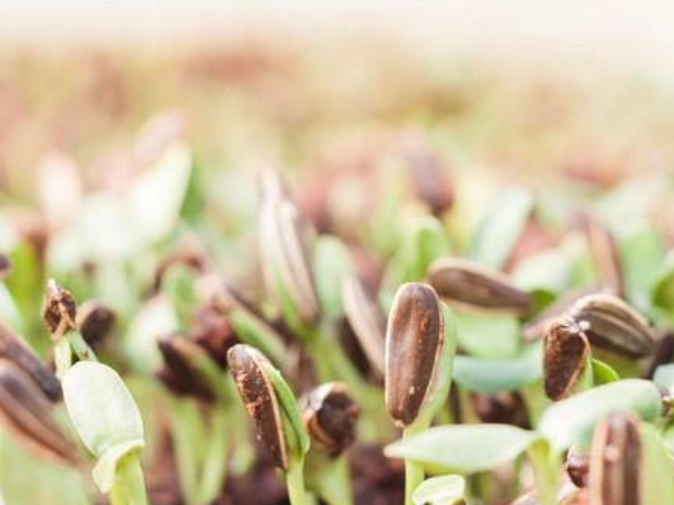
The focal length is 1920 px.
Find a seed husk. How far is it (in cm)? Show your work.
Location: (286, 249)
Endpoints: (265, 173), (305, 321)
Apparent span = sqrt((305 - 265)^2 + (321 - 173)^2) = 153 px
Actual span: about 1.5 cm
Depth = focal length * actual span / apparent span = 1920 * 1.5 / 153 = 18.8 cm
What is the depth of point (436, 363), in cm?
16.2
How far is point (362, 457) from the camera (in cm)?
19.8
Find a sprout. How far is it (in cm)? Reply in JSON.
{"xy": [275, 425], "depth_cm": 16.3}
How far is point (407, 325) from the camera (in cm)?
16.0
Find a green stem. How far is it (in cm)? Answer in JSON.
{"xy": [186, 448], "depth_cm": 19.6}
